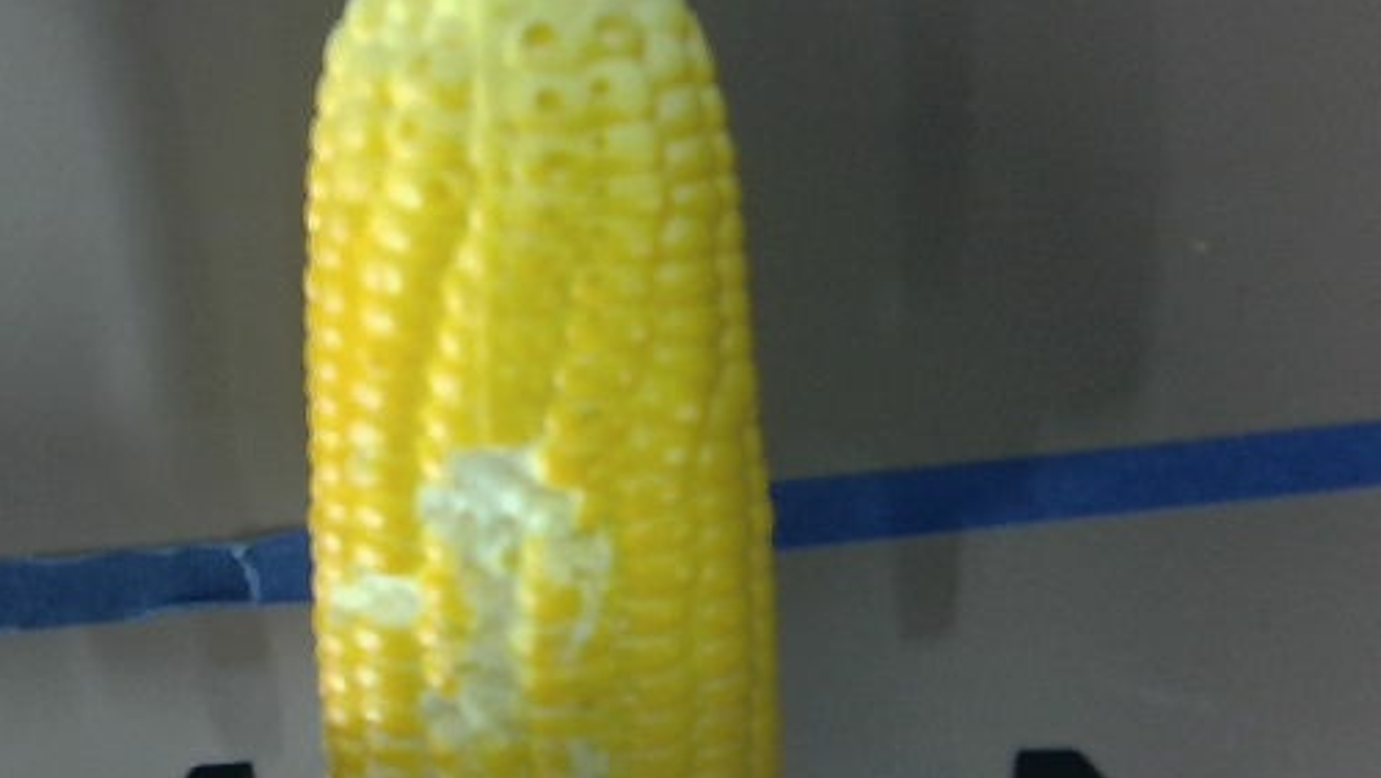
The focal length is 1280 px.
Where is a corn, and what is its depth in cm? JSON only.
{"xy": [541, 517], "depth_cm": 11.8}
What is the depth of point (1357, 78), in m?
0.164
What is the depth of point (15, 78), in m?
0.148
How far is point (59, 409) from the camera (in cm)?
16.0
